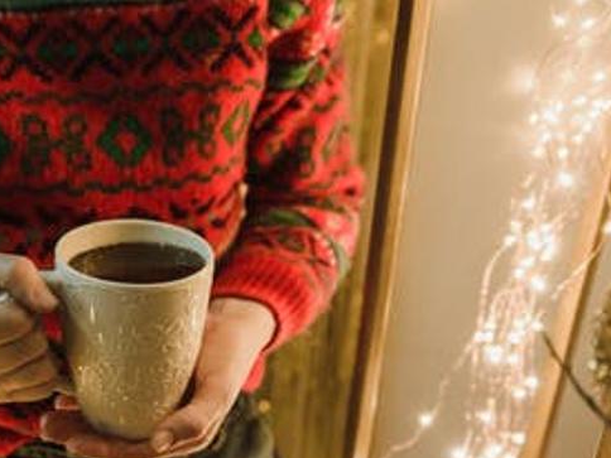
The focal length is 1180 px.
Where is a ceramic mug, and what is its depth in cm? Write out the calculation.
Location: (129, 328)
Endpoints: (129, 220), (129, 437)
Size in the image = 437 - 220 = 217 px
True size ≈ 12.5 cm
Depth = focal length · true size / size in the image = 1180 · 12.5 / 217 = 68.0 cm
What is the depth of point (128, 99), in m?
0.829
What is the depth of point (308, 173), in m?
0.950
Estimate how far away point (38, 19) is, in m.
0.796
